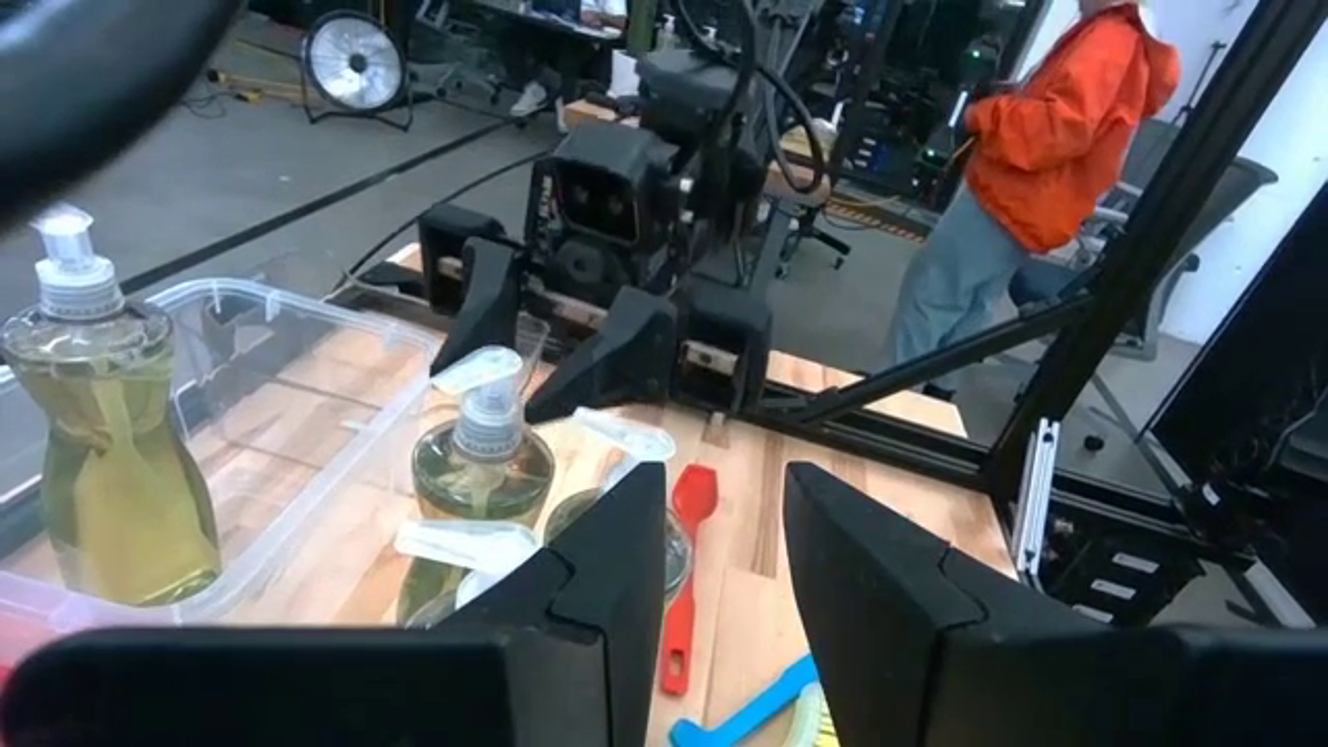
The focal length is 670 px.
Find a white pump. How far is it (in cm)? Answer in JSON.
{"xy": [75, 272], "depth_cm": 29.4}
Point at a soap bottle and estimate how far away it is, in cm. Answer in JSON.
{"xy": [90, 343], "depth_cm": 30.0}
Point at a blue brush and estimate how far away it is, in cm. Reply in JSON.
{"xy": [781, 694], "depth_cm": 45.9}
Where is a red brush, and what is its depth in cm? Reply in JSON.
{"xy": [698, 484], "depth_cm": 57.4}
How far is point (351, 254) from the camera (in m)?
2.71
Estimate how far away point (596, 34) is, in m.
3.95
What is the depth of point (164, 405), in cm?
33.7
